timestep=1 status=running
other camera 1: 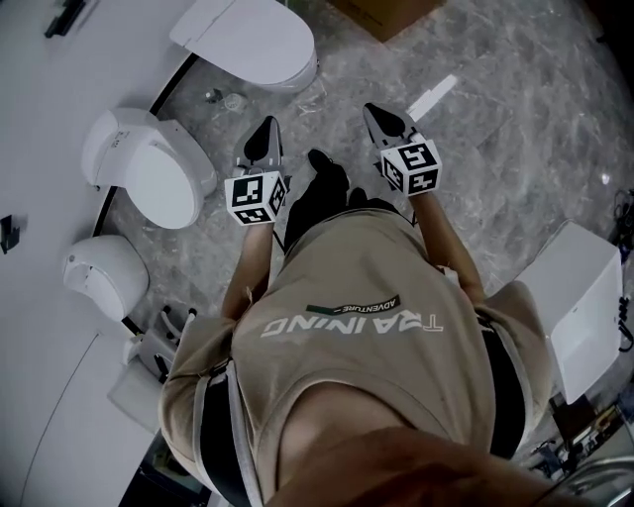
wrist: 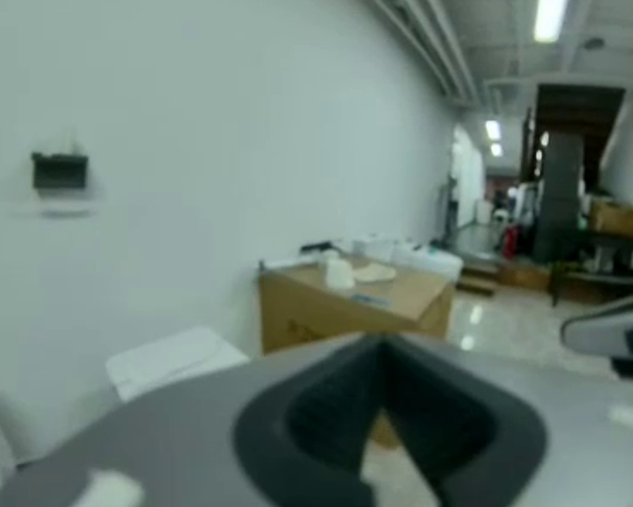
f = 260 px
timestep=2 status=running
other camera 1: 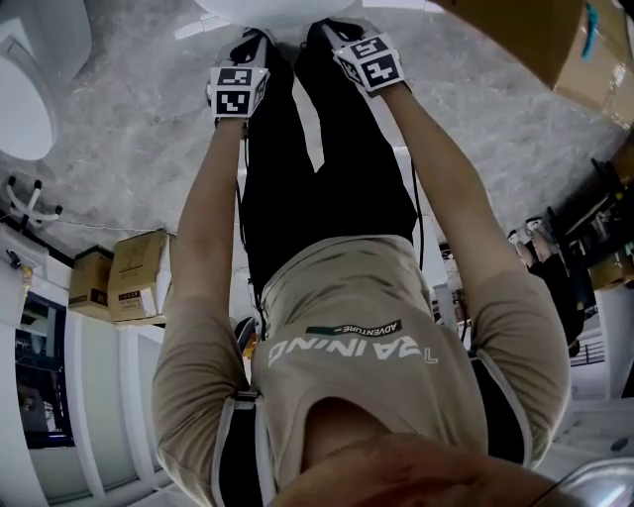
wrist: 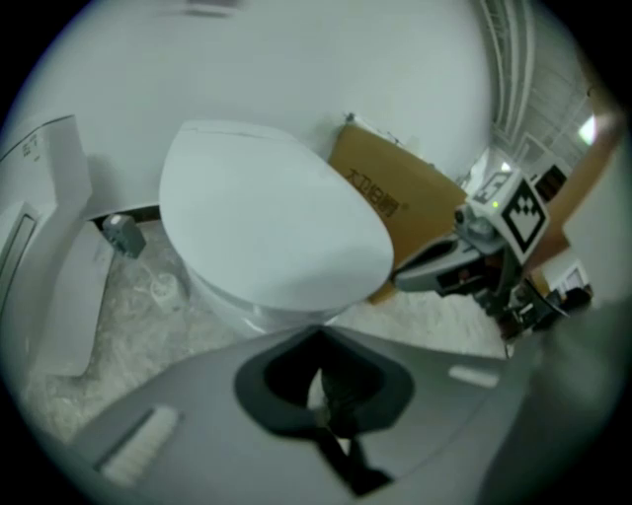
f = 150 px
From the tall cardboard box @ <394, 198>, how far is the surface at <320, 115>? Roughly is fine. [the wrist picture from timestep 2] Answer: ~0.6 m.
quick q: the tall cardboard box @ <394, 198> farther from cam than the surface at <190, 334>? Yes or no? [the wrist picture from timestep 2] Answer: Yes.
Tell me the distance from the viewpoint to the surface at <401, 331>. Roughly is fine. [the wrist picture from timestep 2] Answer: ~0.7 m.
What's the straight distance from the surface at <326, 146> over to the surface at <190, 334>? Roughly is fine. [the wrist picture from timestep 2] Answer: ~1.1 m.
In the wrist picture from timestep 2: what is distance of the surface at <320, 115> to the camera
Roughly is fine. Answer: ~0.6 m.
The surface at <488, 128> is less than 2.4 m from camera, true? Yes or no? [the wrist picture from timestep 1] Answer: No.
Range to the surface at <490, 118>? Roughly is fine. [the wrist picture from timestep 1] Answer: ~3.7 m.
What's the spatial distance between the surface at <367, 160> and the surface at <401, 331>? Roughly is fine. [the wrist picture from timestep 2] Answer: ~0.9 m.
